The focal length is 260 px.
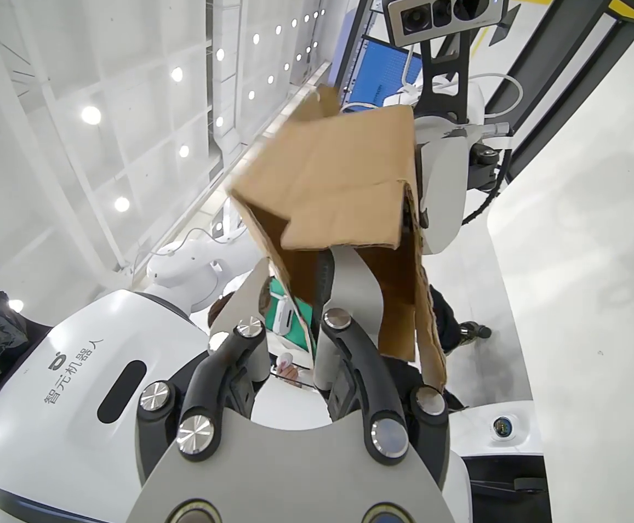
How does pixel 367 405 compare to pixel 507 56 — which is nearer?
pixel 367 405

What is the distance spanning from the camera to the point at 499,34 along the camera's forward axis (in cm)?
155.7

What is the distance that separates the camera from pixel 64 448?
0.229 meters

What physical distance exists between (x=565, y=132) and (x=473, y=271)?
1.297 meters

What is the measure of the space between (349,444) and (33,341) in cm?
54.8

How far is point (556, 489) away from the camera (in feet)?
0.816

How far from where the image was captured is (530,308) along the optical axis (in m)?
0.364

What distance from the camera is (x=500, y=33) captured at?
1565 millimetres

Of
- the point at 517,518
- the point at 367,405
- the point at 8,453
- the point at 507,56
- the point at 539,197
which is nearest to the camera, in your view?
the point at 367,405

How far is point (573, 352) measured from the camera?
0.288 metres

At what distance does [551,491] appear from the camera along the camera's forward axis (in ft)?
0.826

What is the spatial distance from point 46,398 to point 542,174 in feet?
2.331

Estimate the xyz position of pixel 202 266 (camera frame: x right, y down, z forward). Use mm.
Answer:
(-217, 14, 462)

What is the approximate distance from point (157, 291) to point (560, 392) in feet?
1.869

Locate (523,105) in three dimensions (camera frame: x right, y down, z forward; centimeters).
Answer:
(75.0, -56.8, 95.7)

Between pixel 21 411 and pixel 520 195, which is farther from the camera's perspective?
pixel 520 195

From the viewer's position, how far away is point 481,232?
1.589 metres
